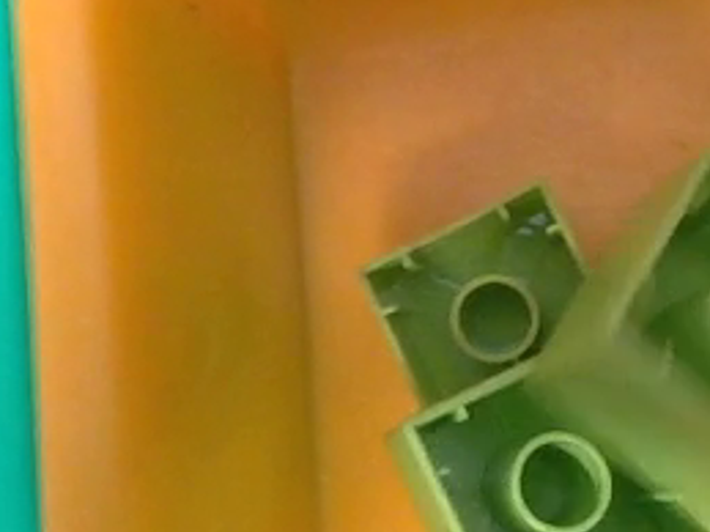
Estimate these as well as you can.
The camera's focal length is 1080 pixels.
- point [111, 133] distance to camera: 4.8 in
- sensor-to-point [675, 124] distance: 7.1 in
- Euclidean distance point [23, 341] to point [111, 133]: 1.0 in
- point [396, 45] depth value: 7.4 in
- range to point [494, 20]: 7.3 in
